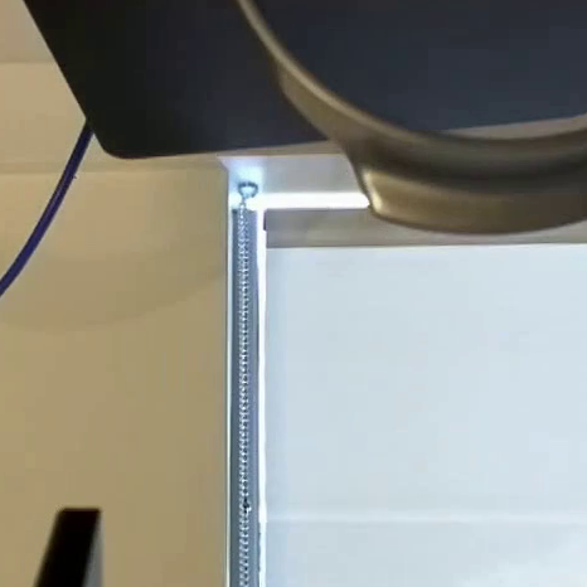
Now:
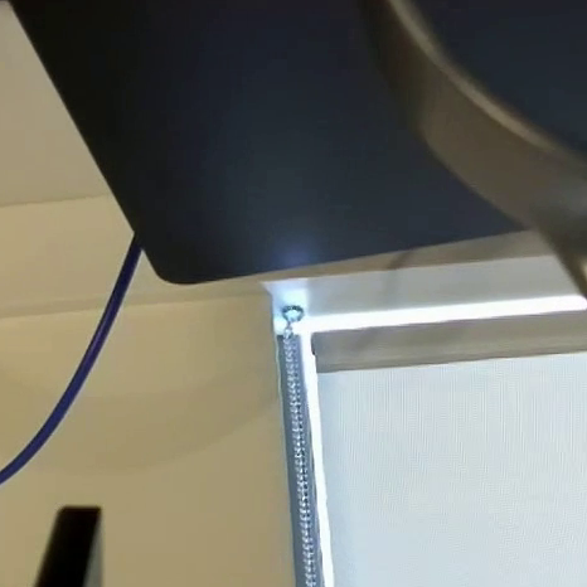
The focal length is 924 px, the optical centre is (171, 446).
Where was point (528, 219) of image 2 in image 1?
[330, 140]
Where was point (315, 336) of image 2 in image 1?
[268, 213]
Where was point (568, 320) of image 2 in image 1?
hidden
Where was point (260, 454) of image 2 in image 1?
[205, 321]
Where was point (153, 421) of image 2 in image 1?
[108, 284]
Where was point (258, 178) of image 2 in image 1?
[188, 74]
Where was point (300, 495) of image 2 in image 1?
[239, 361]
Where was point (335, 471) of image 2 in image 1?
[275, 342]
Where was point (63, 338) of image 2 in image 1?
[28, 198]
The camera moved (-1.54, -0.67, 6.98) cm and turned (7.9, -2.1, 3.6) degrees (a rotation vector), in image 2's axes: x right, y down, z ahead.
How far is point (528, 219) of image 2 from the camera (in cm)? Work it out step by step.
Match in image 1: (330, 140)
Lens distortion: small
With the camera's turn undone = (330, 140) rotated by (-7.9, 2.1, -3.6) degrees = (344, 264)
Disparity in x = 344 - 528 = -184 px
Pixels from centre = 344 - 171 = 173 px
Depth = (focal length · move right - pixels from centre · move ahead) / disparity = (924 · (-1.54) - 173 · 6.98) / (-184) = (-1422.96 - 1207.54) / (-184) = -2630.5 / (-184) = 14.3 cm
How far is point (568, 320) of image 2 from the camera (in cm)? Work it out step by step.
Match in image 1: hidden, so can't triangulate
Depth ≈ 82.4 cm
